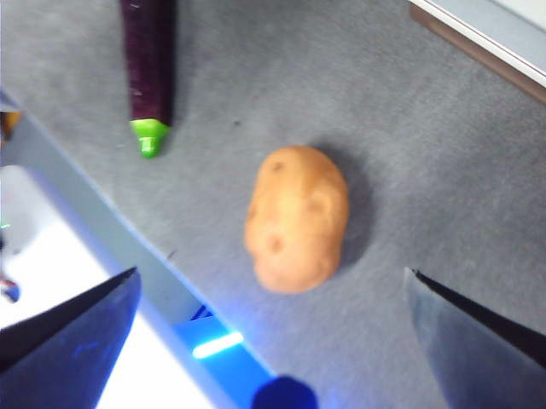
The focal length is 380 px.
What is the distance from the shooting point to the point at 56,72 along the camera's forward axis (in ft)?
1.22

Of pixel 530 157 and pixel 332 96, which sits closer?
pixel 530 157

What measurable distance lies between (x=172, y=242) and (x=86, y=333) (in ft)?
0.75

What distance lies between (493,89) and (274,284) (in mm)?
183

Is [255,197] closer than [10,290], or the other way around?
[255,197]

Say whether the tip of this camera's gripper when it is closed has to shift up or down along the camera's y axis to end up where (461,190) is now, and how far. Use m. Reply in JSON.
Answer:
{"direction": "up", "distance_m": 0.034}

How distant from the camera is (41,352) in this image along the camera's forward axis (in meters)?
0.08

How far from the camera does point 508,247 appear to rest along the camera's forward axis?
232 millimetres

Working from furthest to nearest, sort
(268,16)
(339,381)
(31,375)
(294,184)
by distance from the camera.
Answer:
1. (268,16)
2. (339,381)
3. (294,184)
4. (31,375)

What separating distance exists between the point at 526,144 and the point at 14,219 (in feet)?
1.43

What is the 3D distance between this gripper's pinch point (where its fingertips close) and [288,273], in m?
0.09

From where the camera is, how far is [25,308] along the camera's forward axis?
366mm

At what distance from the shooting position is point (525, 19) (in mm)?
203

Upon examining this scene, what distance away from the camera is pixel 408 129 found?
0.26m

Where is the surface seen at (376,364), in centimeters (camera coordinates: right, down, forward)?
(6.3, 10.5, 25.2)

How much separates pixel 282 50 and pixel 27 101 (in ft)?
0.88

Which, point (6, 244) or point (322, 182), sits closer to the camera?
point (322, 182)

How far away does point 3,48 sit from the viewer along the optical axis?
0.40m

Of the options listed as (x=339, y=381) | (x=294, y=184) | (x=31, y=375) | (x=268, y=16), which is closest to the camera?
(x=31, y=375)

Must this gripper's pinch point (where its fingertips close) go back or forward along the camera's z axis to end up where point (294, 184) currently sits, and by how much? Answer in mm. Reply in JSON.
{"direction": "forward", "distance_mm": 92}

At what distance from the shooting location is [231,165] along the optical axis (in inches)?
11.80

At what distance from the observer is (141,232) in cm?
32.5

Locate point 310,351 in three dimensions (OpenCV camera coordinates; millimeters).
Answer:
(21, 103, 268)

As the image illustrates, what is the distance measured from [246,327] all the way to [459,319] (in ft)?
0.69

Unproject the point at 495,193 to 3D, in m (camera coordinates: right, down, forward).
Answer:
(0.131, -0.006, 0.237)

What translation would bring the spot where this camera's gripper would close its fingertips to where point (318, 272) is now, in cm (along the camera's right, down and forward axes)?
(2.3, 1.5, 9.3)

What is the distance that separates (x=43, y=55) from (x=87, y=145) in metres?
0.11
